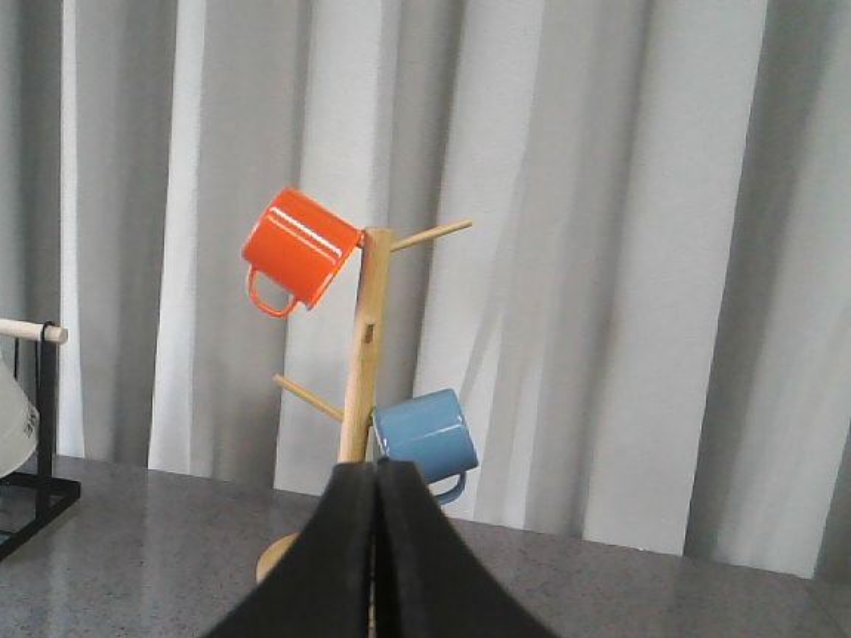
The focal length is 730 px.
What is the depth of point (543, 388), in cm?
69.3
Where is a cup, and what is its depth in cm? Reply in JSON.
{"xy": [299, 244], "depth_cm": 52.7}
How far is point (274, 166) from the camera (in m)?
0.714
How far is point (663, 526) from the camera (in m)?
0.705
